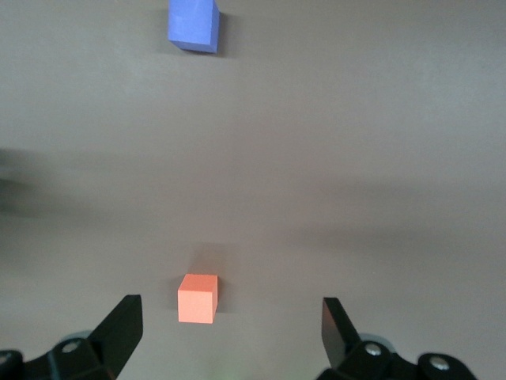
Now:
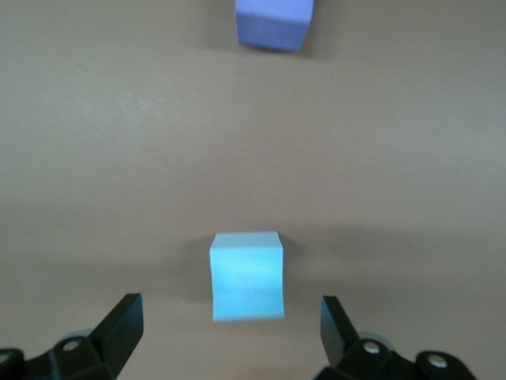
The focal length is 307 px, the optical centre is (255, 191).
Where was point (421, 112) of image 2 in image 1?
[294, 88]
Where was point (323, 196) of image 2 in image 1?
[236, 142]
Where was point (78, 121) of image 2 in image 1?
[89, 100]
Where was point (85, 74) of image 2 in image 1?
[90, 72]
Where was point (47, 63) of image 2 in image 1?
[67, 66]
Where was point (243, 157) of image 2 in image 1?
[187, 119]
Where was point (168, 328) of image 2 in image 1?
[151, 220]
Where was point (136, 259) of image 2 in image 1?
[130, 181]
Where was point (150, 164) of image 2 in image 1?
[133, 125]
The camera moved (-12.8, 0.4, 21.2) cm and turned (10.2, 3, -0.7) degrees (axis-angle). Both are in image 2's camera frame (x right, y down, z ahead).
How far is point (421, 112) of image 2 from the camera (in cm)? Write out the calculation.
In image 1: (294, 88)
Lens distortion: small
Corrected for the turn = (294, 88) rotated by (-10.2, -3, 0.7) degrees = (277, 147)
Parallax in x = 277 − 421 = -144 px
Pixels from centre = 277 − 255 = 22 px
Depth = (focal length × move right − pixels from centre × move ahead) / parallax = (307 × (-12.8) − 22 × 21.2) / (-144) = (-3929.6 − 466.4) / (-144) = -4396 / (-144) = 30.5 cm
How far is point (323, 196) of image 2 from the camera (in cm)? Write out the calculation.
In image 1: (236, 142)
Lens distortion: small
Corrected for the turn = (236, 142) rotated by (-10.2, -3, 0.7) degrees = (220, 197)
Parallax in x = 220 − 323 = -103 px
Pixels from centre = 220 − 255 = -35 px
Depth = (focal length × move right − pixels from centre × move ahead) / parallax = (307 × (-12.8) − (-35) × 21.2) / (-103) = (-3929.6 − (-742)) / (-103) = -3187.6 / (-103) = 30.9 cm
